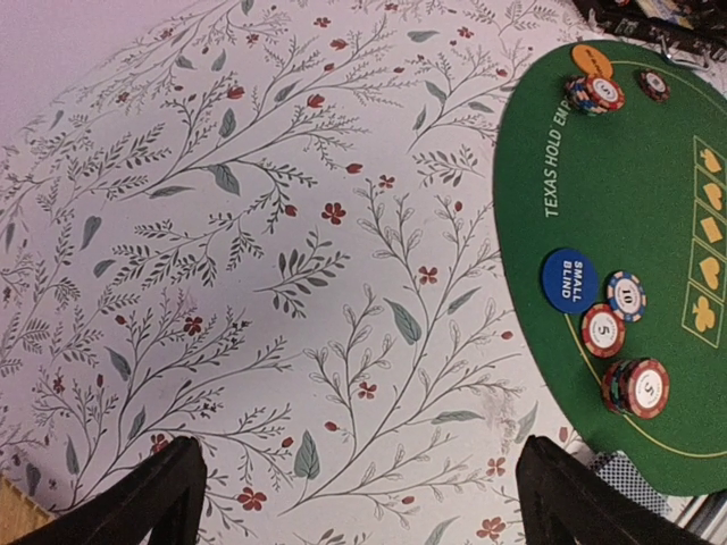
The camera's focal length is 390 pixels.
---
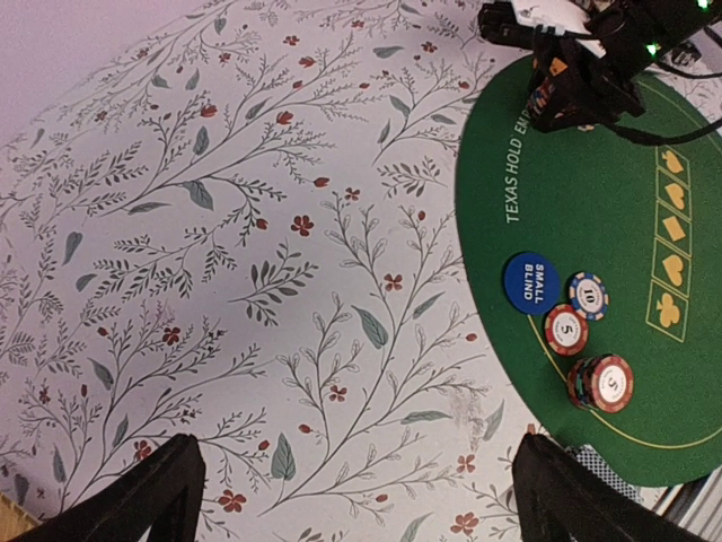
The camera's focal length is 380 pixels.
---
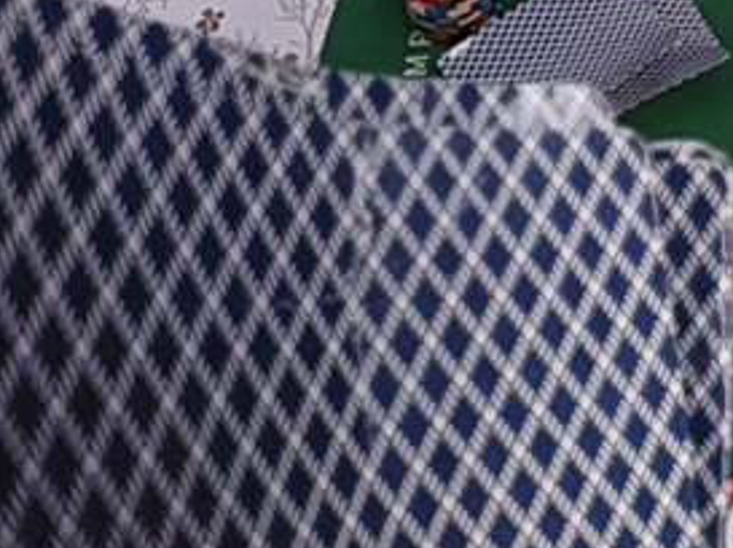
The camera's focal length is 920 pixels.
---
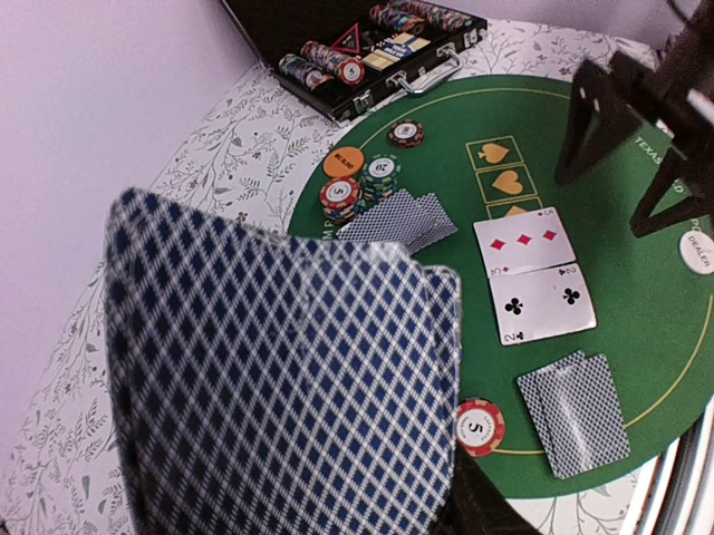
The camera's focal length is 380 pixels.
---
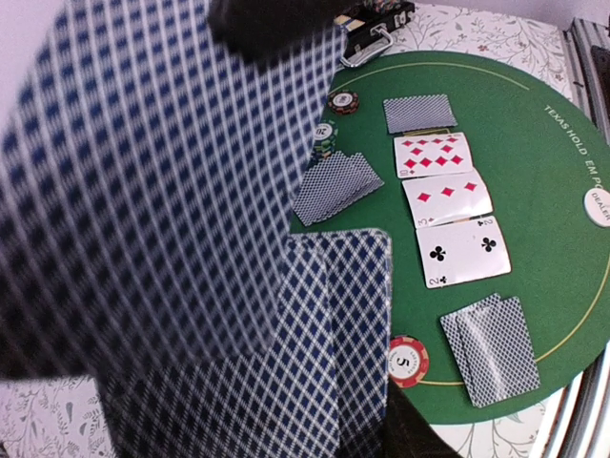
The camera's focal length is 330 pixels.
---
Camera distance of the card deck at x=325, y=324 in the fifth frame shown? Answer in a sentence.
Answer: The card deck at x=325, y=324 in the fifth frame shown sits about 3.0 inches away.
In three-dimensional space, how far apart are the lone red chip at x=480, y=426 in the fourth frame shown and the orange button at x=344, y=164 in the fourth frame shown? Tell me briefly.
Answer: Estimated: 12.4 inches.
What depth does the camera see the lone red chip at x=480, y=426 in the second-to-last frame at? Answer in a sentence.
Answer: It's 9.2 inches away.
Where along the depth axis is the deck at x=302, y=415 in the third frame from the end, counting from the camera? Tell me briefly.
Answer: Estimated at 2.3 inches.
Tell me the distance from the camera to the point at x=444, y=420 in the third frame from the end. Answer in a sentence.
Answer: The point at x=444, y=420 in the third frame from the end sits about 2.5 inches away.
